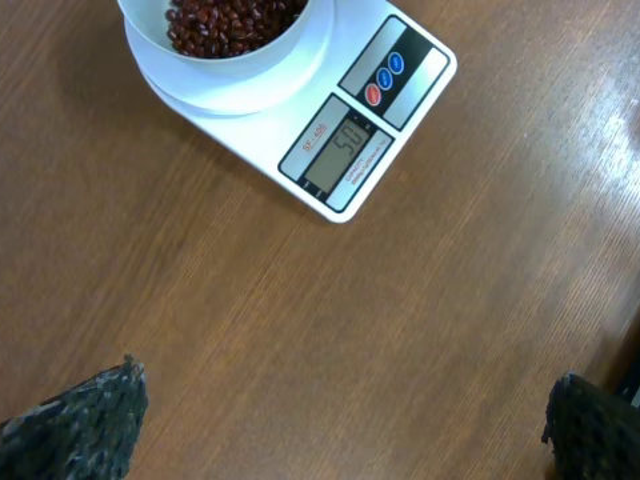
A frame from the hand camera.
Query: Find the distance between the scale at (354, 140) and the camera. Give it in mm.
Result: 305
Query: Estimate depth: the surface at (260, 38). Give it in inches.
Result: 11.2
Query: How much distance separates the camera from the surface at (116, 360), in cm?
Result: 31.9
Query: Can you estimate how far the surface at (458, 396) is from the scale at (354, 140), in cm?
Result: 19.6
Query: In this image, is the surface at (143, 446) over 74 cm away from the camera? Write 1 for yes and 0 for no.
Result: 0
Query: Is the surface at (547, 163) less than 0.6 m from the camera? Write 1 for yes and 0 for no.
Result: 1
